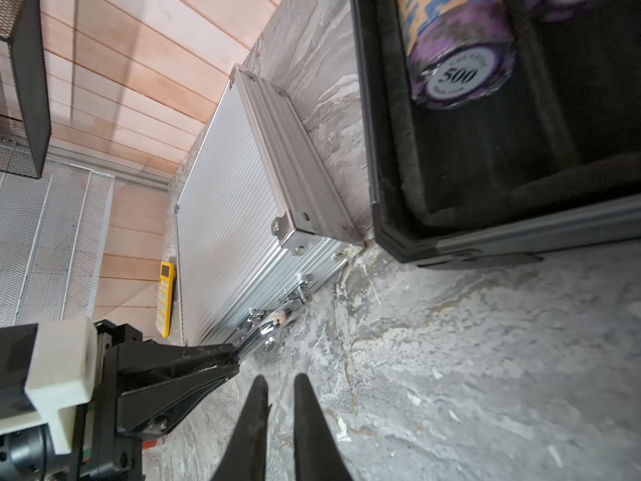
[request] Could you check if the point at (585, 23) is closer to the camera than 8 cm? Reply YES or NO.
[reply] NO
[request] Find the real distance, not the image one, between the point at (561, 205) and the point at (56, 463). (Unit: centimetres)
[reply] 26.0
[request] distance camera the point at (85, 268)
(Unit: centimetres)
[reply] 53.1
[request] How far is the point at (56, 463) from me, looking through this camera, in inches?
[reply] 5.3
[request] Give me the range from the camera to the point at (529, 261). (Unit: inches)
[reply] 5.1
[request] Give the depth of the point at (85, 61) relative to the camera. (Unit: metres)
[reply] 0.406
